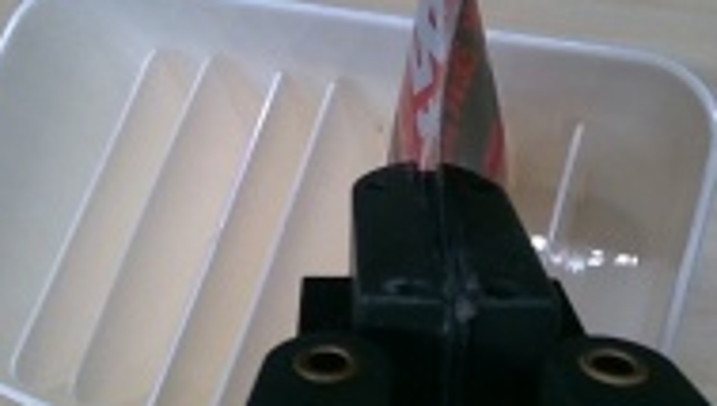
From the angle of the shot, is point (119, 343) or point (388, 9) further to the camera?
point (388, 9)

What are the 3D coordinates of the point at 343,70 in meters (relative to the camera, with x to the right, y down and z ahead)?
(-0.005, -0.044, 0.273)

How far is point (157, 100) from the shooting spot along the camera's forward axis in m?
0.30

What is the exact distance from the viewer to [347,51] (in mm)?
264

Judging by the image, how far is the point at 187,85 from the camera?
1.011 ft

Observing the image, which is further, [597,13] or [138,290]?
[597,13]

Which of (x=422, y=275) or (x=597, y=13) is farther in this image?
(x=597, y=13)

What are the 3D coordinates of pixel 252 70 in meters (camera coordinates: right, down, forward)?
(-0.038, -0.048, 0.296)

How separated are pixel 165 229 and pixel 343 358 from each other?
222 millimetres

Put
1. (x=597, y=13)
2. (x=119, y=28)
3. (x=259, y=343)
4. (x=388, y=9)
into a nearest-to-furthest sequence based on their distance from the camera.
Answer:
(x=259, y=343), (x=119, y=28), (x=597, y=13), (x=388, y=9)

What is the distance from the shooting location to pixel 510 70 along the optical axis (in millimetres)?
240

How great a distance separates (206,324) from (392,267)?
0.641 feet

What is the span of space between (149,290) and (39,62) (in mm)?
93

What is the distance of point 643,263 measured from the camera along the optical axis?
0.29 metres

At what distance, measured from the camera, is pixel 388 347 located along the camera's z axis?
7.9cm

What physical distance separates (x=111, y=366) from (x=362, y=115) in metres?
0.12

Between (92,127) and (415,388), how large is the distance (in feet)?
0.86

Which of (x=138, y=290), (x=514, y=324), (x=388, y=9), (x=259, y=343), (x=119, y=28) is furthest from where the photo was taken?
(x=388, y=9)

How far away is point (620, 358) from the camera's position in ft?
0.24

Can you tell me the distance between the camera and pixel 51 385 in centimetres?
28.1

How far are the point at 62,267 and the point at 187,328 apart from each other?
0.176 ft

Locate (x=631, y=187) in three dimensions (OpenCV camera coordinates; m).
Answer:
(0.094, -0.005, 0.287)

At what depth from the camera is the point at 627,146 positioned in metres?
0.26
